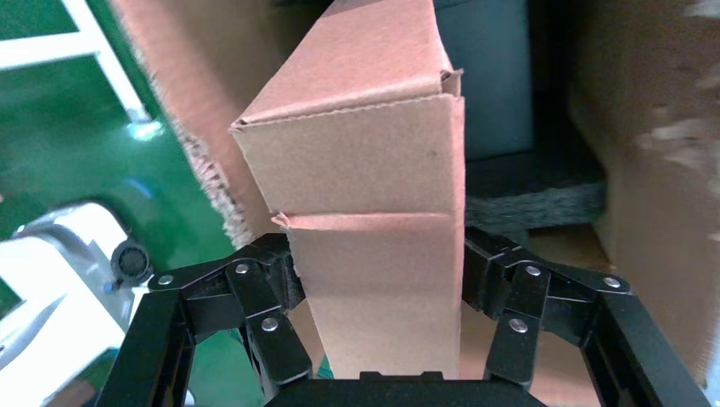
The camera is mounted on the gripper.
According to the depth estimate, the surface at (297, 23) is 1.3 ft from the camera.
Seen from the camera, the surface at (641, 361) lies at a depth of 0.3 ft.
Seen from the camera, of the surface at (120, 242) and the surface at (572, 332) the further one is the surface at (120, 242).
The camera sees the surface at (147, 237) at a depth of 4.6 ft.
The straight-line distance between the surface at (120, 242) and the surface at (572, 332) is 5.4 ft.
